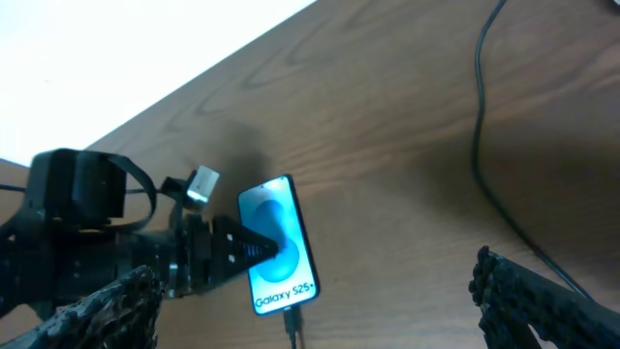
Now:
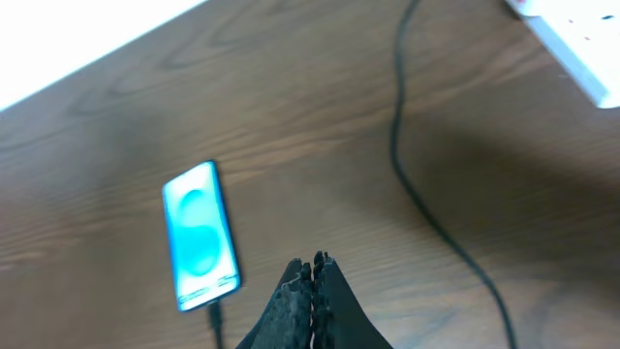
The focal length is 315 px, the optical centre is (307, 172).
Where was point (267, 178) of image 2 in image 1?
[343, 189]
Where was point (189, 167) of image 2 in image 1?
[266, 179]
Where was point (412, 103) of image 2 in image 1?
[494, 112]
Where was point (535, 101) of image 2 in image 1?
out of view
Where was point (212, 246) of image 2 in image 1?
[289, 255]
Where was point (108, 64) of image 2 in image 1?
[195, 87]
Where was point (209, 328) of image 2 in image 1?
[286, 331]
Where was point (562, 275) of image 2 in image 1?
out of view
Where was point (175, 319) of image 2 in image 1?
[253, 319]
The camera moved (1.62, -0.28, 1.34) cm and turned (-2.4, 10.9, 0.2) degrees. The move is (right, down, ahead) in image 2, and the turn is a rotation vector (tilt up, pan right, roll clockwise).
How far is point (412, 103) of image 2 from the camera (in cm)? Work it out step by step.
In image 1: (494, 112)
Lens distortion: small
With the camera's turn undone = (494, 112) rotated by (2.4, -10.9, -0.2) degrees = (421, 103)
Disparity in x = 421 − 412 = 9 px, too small to triangulate
Depth ≈ 32.6 cm
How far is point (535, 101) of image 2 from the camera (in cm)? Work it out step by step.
In image 1: out of view, so can't triangulate
Depth ≈ 28.3 cm
